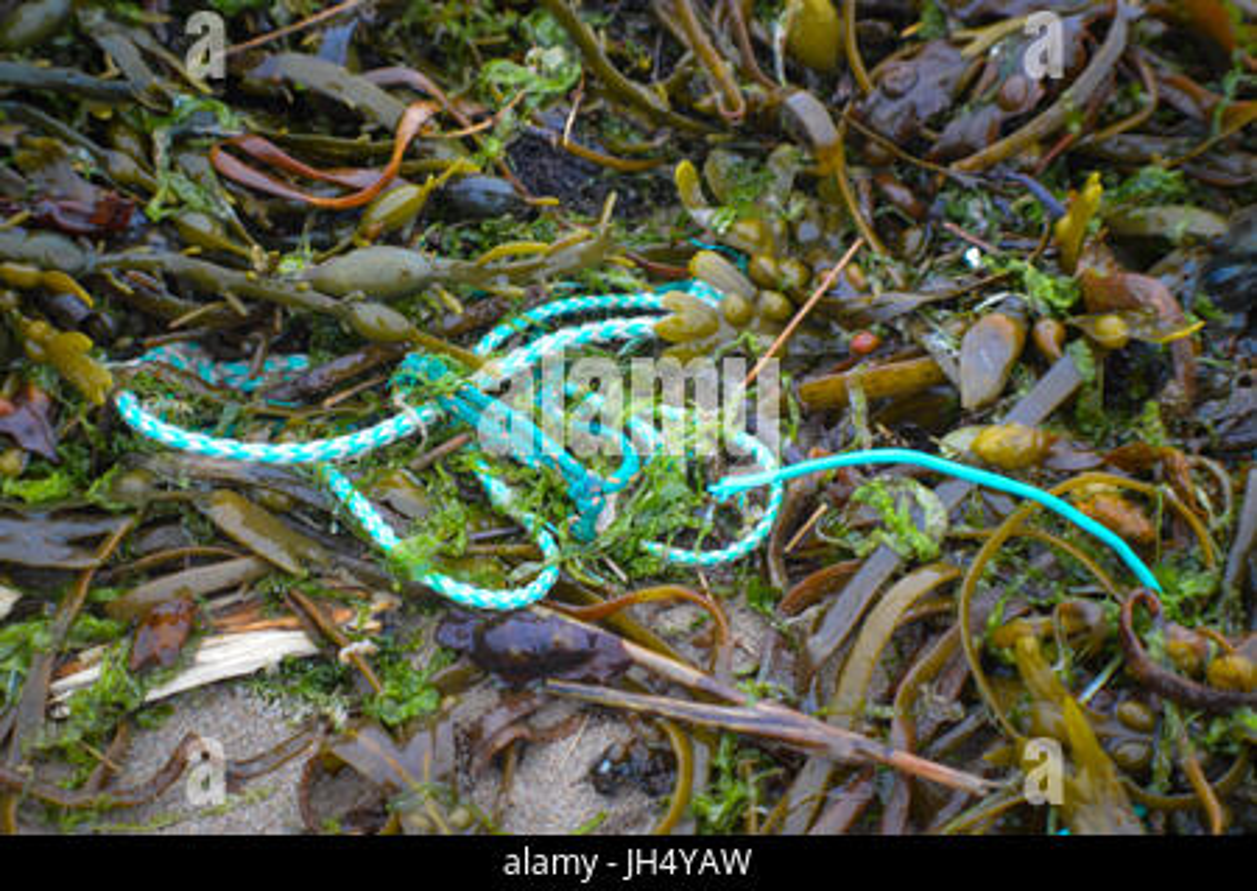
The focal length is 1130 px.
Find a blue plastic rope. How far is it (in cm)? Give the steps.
Pixel: (537, 442)
Edge pixels: (118, 400), (1141, 560)
Apparent span = sqrt((1141 - 118)^2 + (560 - 400)^2) = 1035 px
Physical span: about 43.0 cm
Distance from the camera = focal length * physical span / apparent span = 1130 * 43.0 / 1035 = 46.9 cm
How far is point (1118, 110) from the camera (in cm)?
52.6
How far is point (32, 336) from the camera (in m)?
0.444
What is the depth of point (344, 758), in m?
0.417
